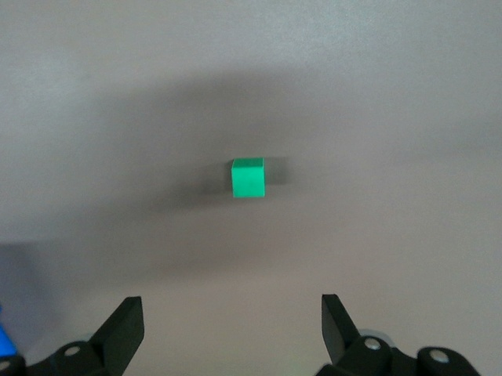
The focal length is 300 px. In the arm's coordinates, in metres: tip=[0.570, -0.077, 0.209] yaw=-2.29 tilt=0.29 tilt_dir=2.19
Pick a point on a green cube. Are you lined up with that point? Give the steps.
Green cube: at (248, 170)
Spot straight below the gripper: (252, 176)
Error right in the image ~ -0.005 m
Error up in the image ~ 0.007 m
Image right, in the arm's axes = (cos(yaw), sin(yaw)) = (cos(-2.29), sin(-2.29)) = (-0.659, -0.752)
Image up, in the arm's axes = (-sin(yaw), cos(yaw)) = (0.752, -0.659)
Move = error right * image right + error up * image up = -0.005 * (-0.659, -0.752) + 0.007 * (0.752, -0.659) = (0.009, -0.001) m
Goal = tip + move = (0.570, -0.077) + (0.009, -0.001) = (0.579, -0.078) m
Distance to move = sqrt(0.009**2 + (-0.001)**2) = 0.009 m
Lined up (within 0.02 m)? 0.009 < 0.02, so yes
